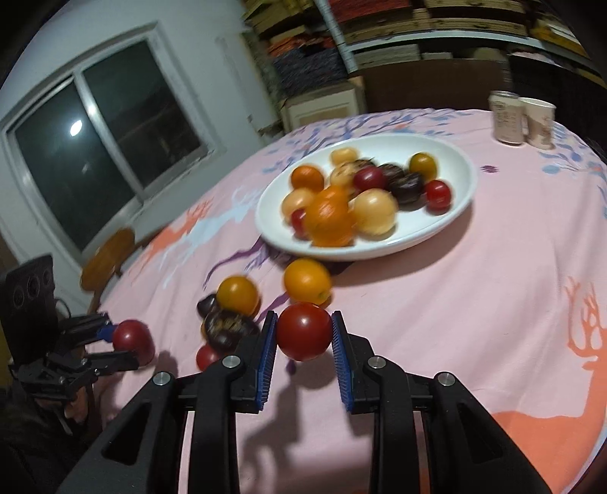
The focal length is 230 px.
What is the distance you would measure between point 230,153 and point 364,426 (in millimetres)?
1589

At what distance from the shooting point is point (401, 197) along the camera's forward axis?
0.205m

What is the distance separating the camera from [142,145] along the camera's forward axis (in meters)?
1.014

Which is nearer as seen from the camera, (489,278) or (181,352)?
(489,278)

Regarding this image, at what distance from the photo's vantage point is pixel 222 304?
0.193m

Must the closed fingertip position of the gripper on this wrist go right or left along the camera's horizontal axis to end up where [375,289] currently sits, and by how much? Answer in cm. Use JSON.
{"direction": "right", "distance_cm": 5.3}

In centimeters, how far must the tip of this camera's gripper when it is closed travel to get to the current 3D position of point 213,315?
7.9

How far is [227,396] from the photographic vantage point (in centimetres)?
6.1

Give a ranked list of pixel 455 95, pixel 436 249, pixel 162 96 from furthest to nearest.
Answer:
pixel 162 96 > pixel 455 95 > pixel 436 249

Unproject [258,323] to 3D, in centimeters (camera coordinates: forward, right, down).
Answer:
(19.4, -4.0, 5.6)

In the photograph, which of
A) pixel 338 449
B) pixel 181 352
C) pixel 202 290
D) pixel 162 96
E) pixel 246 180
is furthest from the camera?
pixel 162 96

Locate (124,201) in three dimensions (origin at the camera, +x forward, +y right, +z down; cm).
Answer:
(102.1, -104.6, -33.3)

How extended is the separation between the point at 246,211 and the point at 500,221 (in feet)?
1.160

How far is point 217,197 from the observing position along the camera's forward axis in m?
0.452

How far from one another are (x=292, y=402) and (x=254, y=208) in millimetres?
300

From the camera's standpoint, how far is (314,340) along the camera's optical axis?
0.106 m

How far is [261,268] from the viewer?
0.245 metres

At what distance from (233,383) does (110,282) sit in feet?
3.516

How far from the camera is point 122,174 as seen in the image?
96.0cm

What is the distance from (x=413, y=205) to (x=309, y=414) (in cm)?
20.7

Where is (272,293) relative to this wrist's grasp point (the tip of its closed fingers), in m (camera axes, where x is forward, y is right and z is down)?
(0.085, -0.032, -0.004)

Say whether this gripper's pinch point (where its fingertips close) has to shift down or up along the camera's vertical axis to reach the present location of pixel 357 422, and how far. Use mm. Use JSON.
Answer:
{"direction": "down", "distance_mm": 57}

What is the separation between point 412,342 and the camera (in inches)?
5.22

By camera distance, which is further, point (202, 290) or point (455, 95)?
point (455, 95)

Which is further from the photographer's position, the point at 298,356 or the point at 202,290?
the point at 202,290

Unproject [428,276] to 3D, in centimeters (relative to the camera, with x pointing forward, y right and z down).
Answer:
(16.3, 9.5, 1.3)

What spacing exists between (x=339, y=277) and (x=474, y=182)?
0.507 ft
